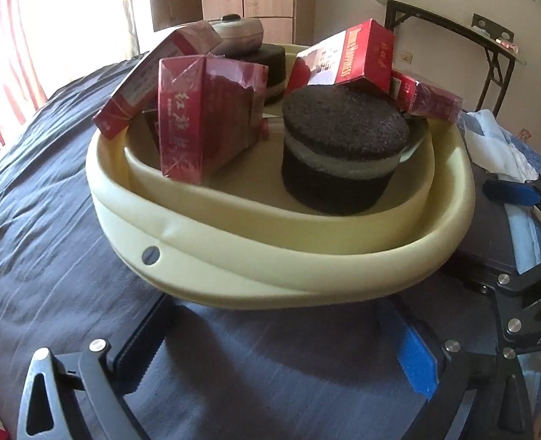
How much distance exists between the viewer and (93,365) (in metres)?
0.049

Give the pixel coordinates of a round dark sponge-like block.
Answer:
[343,150]

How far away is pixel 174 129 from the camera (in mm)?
86

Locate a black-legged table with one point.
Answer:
(467, 36)

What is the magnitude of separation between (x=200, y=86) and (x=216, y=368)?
0.114 metres

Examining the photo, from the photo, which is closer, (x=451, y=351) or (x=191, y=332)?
(x=451, y=351)

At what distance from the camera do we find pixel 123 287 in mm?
104

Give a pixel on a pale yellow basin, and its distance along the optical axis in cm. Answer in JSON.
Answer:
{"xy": [285, 274], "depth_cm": 6.4}

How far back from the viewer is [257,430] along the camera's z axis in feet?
0.226

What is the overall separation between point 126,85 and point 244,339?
137mm

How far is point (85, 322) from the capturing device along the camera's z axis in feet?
0.294

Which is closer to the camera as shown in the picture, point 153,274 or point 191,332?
point 153,274

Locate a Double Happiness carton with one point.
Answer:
(350, 58)

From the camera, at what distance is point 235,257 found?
0.066 meters

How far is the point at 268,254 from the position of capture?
0.066 meters

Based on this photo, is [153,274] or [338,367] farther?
[338,367]

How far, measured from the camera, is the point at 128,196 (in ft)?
0.255

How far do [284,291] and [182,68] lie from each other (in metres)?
0.088

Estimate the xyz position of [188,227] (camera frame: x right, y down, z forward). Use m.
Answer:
(-0.025, 0.002, 0.071)

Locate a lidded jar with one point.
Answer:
(238,29)

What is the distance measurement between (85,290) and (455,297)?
0.212 metres

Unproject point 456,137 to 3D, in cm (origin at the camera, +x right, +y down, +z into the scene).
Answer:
(11.2, -5.1, 10.6)
